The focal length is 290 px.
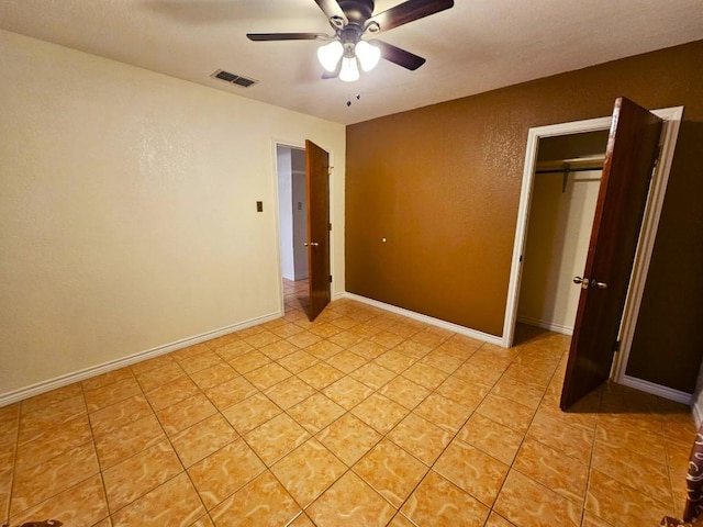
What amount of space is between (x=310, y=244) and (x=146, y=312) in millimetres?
1698

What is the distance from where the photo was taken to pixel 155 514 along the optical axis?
1.32m

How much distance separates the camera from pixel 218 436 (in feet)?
5.77

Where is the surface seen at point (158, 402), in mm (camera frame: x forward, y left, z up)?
(2059, 1391, -1003)

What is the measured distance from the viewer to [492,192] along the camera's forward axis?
2.78m

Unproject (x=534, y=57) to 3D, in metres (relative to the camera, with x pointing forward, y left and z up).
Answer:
(2.05, -1.31, 1.48)

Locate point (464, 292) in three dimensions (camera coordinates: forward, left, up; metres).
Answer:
(3.11, -1.23, -0.32)

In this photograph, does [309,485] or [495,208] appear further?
[495,208]

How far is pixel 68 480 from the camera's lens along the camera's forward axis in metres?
1.47

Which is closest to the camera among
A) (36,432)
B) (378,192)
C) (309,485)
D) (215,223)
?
(309,485)

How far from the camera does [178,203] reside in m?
2.64

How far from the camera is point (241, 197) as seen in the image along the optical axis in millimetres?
3051

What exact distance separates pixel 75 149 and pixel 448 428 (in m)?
3.28

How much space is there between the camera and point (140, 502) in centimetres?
137

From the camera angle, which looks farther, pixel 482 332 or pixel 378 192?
pixel 378 192

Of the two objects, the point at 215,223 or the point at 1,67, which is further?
the point at 215,223

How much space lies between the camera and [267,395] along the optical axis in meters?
2.13

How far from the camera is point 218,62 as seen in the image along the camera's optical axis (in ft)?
7.22

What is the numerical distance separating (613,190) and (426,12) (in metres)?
1.53

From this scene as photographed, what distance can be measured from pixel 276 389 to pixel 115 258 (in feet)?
5.62

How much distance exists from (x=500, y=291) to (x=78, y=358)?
12.3 feet

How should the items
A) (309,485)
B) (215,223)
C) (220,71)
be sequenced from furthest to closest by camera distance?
(215,223) → (220,71) → (309,485)

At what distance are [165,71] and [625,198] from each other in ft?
11.8
